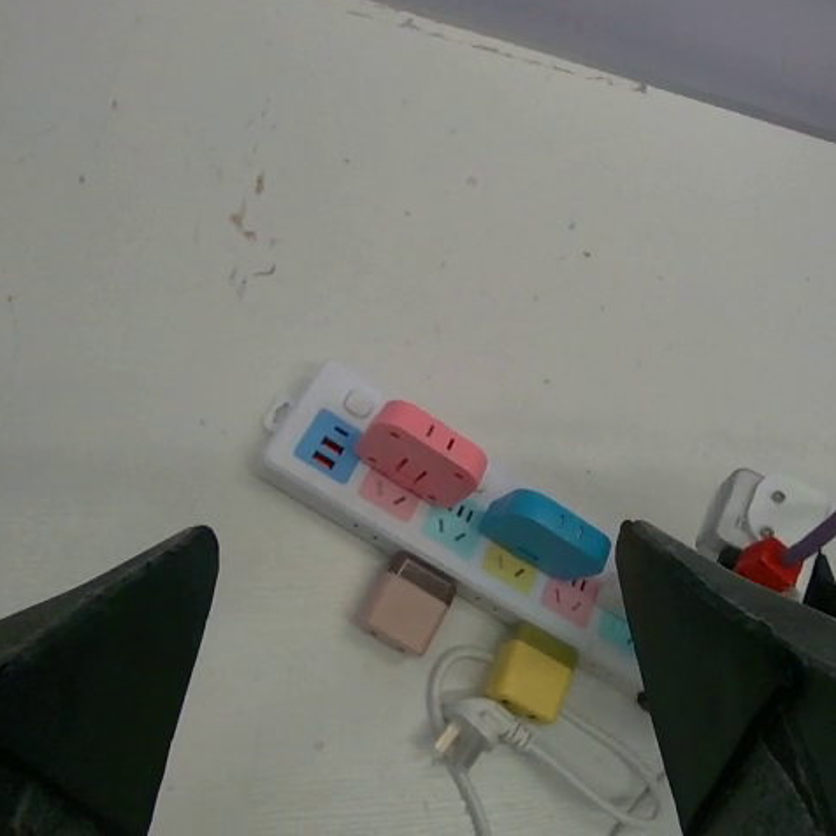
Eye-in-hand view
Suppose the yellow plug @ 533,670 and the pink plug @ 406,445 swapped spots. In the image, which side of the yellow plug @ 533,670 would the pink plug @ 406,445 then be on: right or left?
right
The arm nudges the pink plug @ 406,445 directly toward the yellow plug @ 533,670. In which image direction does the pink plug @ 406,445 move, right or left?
right
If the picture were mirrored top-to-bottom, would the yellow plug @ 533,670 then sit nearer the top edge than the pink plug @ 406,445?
yes
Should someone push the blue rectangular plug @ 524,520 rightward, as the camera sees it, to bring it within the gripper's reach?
no
